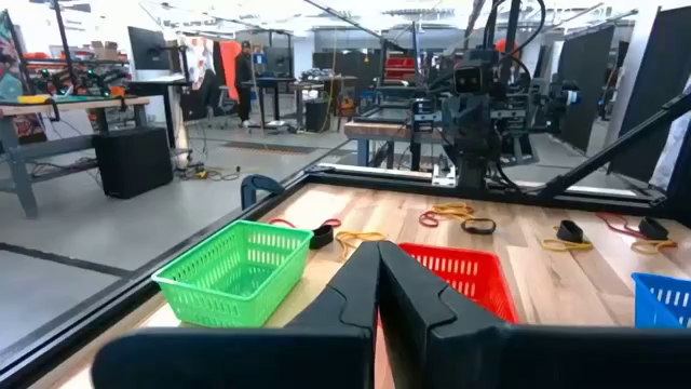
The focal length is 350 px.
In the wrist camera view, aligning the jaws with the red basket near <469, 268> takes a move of 0.127 m to the right and 0.156 m down.
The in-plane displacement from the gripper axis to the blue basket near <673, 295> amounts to 0.311 m to the right and 0.152 m down.
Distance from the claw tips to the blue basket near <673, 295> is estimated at 0.396 m.
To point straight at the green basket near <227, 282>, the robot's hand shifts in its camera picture down.
